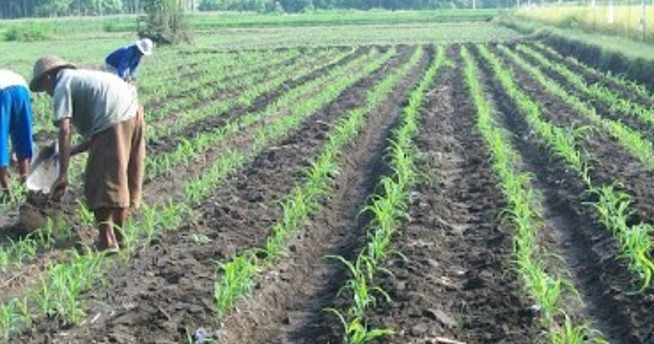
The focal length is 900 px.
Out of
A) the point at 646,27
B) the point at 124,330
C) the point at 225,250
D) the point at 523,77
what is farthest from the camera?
the point at 646,27

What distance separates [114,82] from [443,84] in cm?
1319

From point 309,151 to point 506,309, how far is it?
5466mm

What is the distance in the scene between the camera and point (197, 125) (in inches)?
537

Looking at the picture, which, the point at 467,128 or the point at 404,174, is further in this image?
the point at 467,128

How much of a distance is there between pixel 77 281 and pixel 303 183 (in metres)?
3.57

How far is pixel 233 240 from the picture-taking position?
700cm

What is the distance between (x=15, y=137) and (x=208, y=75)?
1531 cm

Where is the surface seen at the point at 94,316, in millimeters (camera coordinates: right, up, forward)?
(-1409, -878, 5504)

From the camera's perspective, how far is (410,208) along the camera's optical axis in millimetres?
7927

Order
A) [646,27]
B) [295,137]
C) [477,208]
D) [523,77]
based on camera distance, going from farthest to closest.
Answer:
[646,27], [523,77], [295,137], [477,208]

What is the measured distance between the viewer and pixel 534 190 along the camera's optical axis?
888 centimetres

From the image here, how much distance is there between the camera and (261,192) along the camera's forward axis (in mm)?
8641

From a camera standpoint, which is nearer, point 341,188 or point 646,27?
point 341,188

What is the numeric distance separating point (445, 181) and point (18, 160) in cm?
415

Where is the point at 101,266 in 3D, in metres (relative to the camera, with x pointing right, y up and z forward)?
(-1.62, -0.68, 6.53)

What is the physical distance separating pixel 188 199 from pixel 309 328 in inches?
132

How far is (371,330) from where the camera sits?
197 inches

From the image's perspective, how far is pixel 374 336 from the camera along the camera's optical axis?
4753 millimetres

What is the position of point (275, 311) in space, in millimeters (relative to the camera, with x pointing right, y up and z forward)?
(-330, -897, 5803)

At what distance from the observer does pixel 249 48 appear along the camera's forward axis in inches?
1422

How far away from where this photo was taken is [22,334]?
17.3 ft

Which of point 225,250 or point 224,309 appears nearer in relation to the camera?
point 224,309
